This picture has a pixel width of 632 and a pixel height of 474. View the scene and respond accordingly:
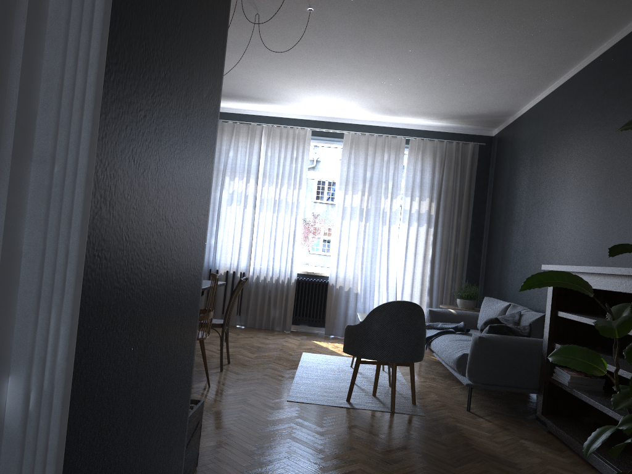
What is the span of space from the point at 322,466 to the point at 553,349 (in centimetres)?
213

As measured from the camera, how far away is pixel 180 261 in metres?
1.73

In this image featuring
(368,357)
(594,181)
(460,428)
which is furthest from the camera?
(594,181)

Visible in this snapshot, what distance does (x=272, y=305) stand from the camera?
740 cm

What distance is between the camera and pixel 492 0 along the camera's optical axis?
3.89 m

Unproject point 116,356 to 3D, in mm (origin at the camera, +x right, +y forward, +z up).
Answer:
(-465, 1275, -258)

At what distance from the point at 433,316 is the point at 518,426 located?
2.33 m

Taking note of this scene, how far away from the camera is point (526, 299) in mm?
5660

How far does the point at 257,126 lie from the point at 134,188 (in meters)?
6.43

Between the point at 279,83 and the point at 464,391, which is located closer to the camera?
the point at 464,391

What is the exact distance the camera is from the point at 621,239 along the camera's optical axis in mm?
3891

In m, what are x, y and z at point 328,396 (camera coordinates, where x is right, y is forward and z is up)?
(0.10, 4.19, -1.16)

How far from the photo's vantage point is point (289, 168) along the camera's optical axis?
24.5 feet

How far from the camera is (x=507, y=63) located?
503cm

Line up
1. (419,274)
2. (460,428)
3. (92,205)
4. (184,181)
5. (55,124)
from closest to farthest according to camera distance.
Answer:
(55,124), (92,205), (184,181), (460,428), (419,274)

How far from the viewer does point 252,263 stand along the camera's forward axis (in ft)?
24.4

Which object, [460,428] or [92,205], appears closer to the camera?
[92,205]

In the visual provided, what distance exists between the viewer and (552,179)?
528 centimetres

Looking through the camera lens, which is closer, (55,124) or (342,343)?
(55,124)

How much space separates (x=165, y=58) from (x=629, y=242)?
3512mm

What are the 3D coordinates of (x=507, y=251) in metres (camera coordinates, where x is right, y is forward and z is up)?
(2.26, 6.44, -0.07)

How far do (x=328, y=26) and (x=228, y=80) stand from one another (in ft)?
6.87

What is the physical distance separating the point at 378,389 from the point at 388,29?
3.01m
